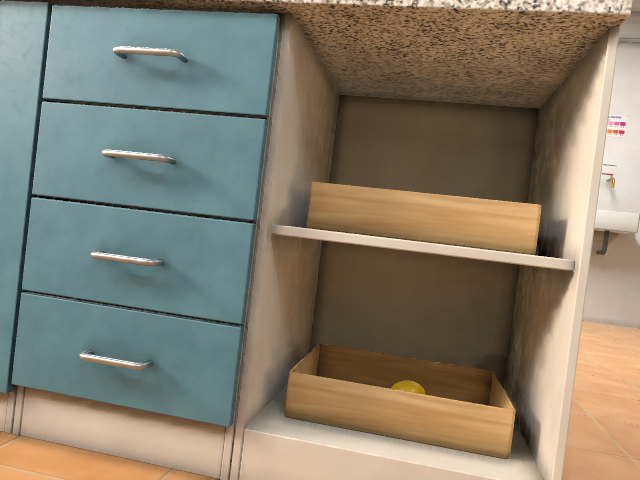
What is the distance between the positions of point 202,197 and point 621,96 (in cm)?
425.6

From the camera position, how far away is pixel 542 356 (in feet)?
3.310

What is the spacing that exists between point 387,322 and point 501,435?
20.11 inches

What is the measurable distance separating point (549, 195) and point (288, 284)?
57.9cm

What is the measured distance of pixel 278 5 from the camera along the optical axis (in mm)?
912

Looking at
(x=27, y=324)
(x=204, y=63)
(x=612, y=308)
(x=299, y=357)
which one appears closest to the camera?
(x=204, y=63)

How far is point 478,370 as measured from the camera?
1.245m

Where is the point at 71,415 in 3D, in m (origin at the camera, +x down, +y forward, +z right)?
(0.335, 1.020, -0.474)

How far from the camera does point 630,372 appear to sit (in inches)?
93.90

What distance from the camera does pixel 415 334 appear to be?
55.57 inches

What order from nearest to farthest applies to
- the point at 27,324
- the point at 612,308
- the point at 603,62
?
the point at 603,62, the point at 27,324, the point at 612,308

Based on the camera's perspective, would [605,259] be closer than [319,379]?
No

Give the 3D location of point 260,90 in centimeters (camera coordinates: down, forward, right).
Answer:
(-25.9, 92.7, -10.3)

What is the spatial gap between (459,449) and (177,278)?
59.4 cm

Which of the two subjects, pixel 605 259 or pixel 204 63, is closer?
pixel 204 63

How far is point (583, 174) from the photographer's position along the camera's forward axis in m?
0.884

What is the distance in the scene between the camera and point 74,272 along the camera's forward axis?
995 millimetres

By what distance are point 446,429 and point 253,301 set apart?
421mm

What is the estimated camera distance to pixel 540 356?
102.4 centimetres

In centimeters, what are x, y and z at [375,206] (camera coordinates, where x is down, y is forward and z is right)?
(-6.3, 99.8, 10.4)

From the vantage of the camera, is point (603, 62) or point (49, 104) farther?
point (49, 104)

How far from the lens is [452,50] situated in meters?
1.026

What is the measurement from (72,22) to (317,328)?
91.8cm
